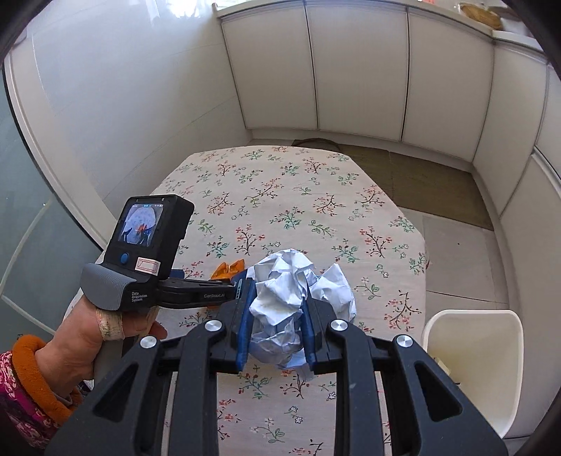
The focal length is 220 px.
What's the range from the camera to pixel column 241, row 365? Answer in mm.
About 65 millimetres

Give the pixel coordinates of the table. If it isn't there, say N/A.
column 316, row 196

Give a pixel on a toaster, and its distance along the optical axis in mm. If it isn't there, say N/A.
N/A

Given pixel column 148, row 115 and pixel column 430, row 300, return the one farther from the camera.
Pixel column 148, row 115

